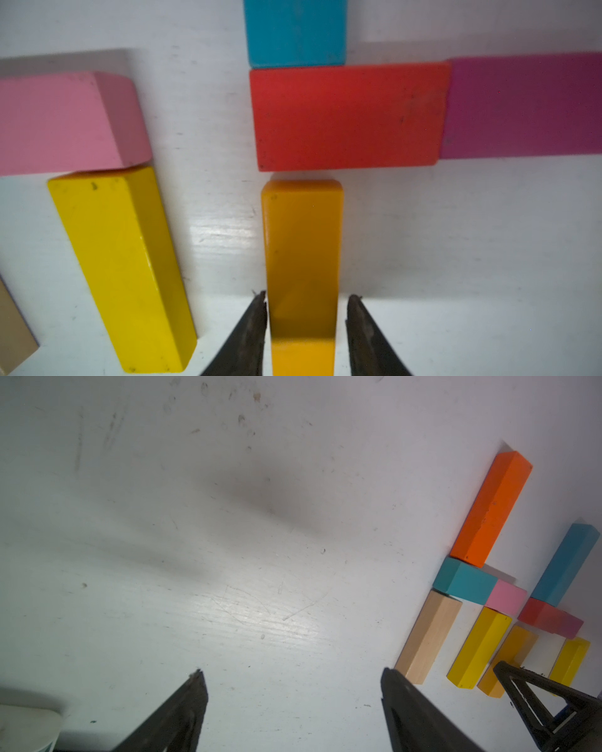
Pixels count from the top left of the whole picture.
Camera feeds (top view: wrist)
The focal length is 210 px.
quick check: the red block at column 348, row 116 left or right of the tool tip Right
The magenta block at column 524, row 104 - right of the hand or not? Yes
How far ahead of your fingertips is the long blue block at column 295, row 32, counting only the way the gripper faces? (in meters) Approx. 0.009m
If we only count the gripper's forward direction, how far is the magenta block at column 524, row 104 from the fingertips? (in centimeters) Approx. 0.6cm
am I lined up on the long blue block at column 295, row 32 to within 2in No
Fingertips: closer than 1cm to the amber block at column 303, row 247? No
